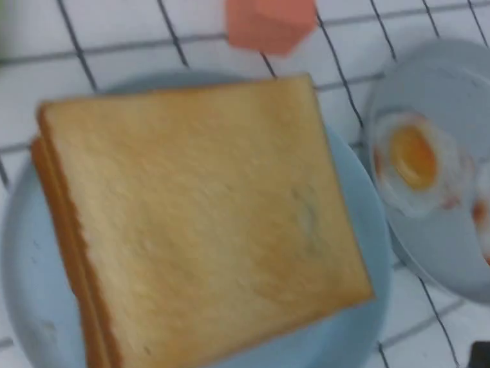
**the slice near <211, 255>, width
[A] 0.08 metres [B] 0.30 metres [C] 0.19 metres [D] 0.12 metres**
D

